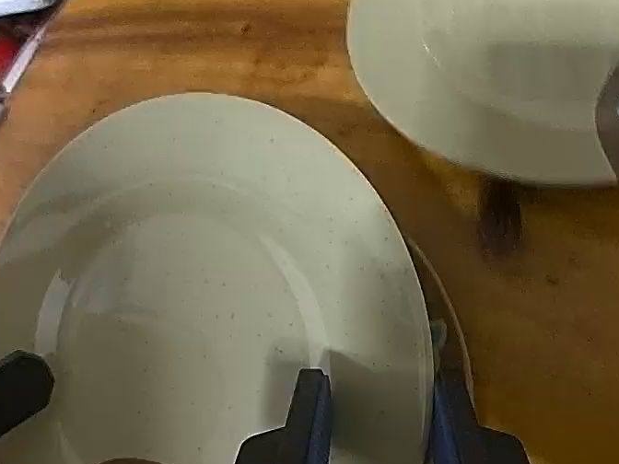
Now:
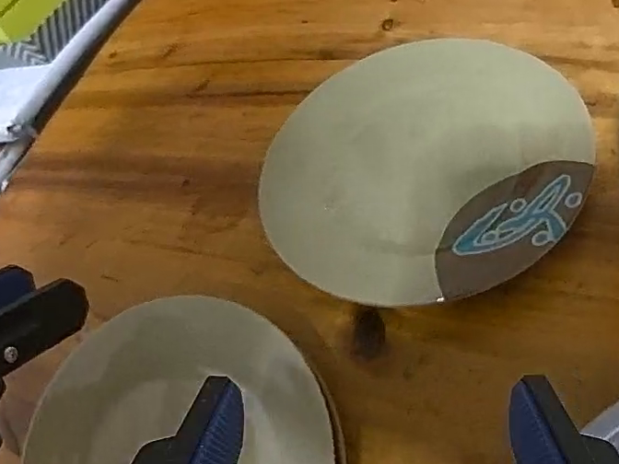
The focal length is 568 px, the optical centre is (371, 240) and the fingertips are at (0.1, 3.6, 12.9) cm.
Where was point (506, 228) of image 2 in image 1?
out of view
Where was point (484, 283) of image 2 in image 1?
out of view
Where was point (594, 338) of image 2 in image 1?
out of view
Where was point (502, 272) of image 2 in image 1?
out of view
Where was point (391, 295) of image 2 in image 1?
[537, 166]
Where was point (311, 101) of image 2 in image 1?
out of view
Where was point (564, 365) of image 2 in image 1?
out of view
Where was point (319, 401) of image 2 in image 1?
[434, 323]
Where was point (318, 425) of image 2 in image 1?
[433, 353]
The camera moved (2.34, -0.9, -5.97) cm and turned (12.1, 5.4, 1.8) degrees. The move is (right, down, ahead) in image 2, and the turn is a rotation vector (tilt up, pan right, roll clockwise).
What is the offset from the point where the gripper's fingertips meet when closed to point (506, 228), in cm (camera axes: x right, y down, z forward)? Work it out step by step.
Match in image 1: out of view, so can't triangulate
Depth ≈ 21.4 cm
Right of the camera = (x − centre x) × depth ÷ focal length = (506 − 371) × 21.4 ÷ 568 = 5.1 cm
Down from the camera = (y − centre y) × depth ÷ focal length = (228 − 240) × 21.4 ÷ 568 = -0.5 cm
Offset = (right, down, depth) − fingertips = (5.1, -0.5, 21.4) − (0.1, 3.6, 12.9) = (5.0, -4.1, 8.5) cm
Would the fingertips close on that exact spot? no
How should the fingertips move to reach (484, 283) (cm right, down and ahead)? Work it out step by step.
Match in image 1: out of view, so can't triangulate
Depth ≈ 19.9 cm
Right of the camera = (x − centre x) × depth ÷ focal length = (484 − 371) × 19.9 ÷ 568 = 4.0 cm
Down from the camera = (y − centre y) × depth ÷ focal length = (283 − 240) × 19.9 ÷ 568 = 1.5 cm
Offset = (right, down, depth) − fingertips = (4.0, 1.5, 19.9) − (0.1, 3.6, 12.9) = (3.9, -2.1, 7.0) cm
Would the fingertips close on that exact spot? no
